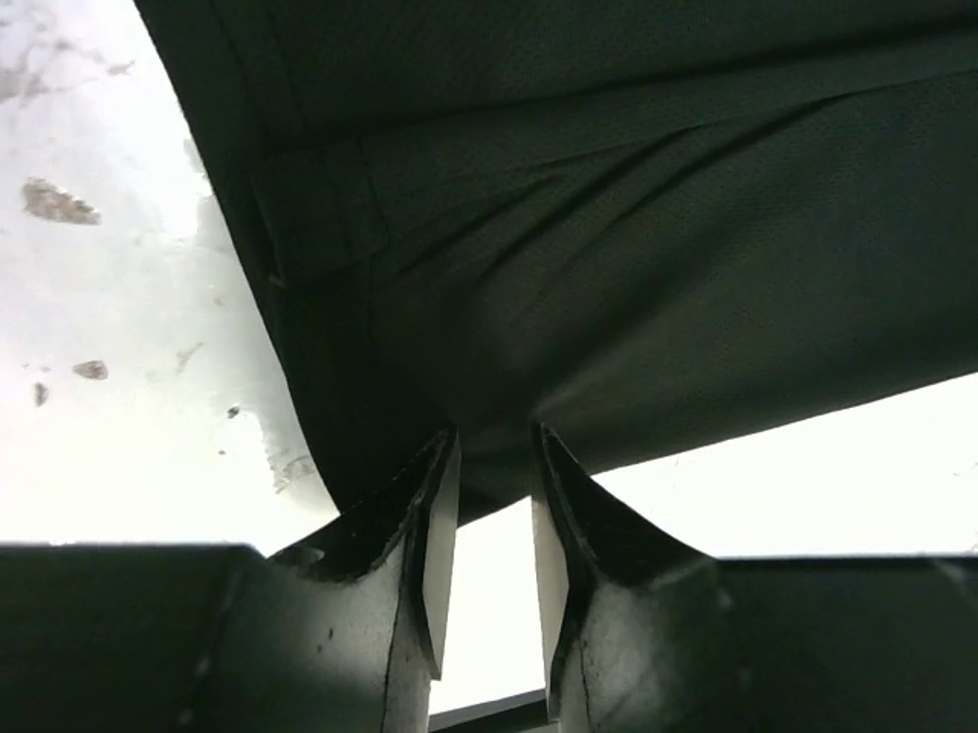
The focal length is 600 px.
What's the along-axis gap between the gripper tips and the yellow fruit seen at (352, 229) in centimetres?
Yellow fruit not visible.

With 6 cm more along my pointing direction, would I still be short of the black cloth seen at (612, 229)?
No.

